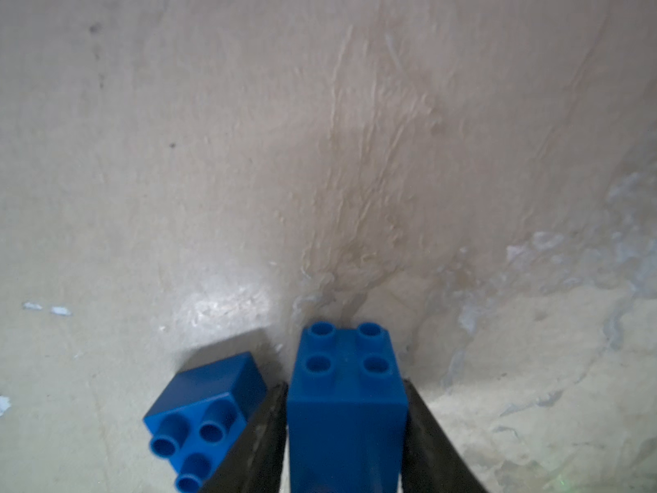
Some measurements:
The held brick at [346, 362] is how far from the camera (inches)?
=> Maybe 3.4 in.
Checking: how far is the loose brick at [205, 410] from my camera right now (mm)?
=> Depth: 90 mm.
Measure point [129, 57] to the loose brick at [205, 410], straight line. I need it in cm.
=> Somewhere around 10.1 cm.
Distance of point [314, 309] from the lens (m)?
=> 0.101 m or so.
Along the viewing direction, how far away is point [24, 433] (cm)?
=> Around 12.3 cm.
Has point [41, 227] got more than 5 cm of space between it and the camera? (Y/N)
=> Y
